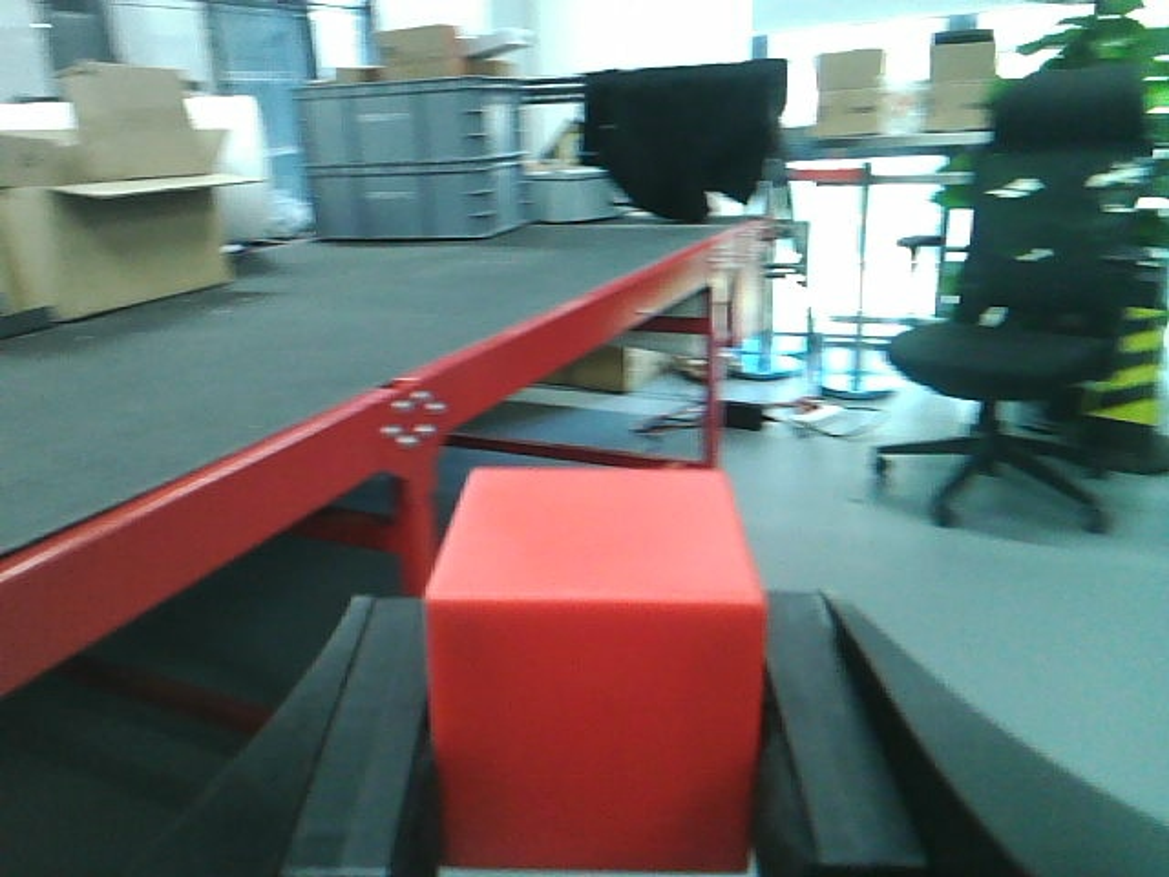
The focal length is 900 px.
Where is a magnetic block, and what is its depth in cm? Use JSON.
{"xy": [598, 612], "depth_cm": 8.8}
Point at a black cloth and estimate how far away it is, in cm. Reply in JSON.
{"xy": [680, 136], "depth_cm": 267.1}
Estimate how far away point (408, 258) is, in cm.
225.1
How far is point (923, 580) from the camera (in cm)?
214.5
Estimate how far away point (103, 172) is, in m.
1.634
